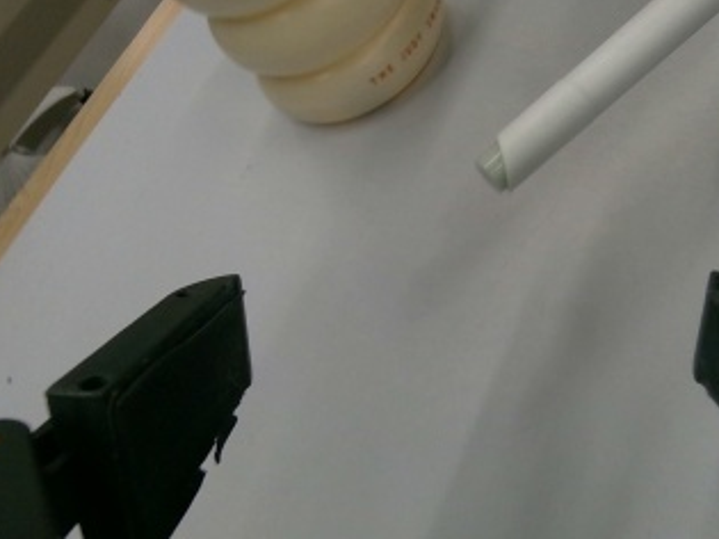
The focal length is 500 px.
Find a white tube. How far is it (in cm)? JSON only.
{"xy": [539, 145], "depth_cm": 11.6}
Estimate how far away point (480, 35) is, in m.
0.238
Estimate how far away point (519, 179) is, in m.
0.120
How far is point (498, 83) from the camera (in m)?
0.220
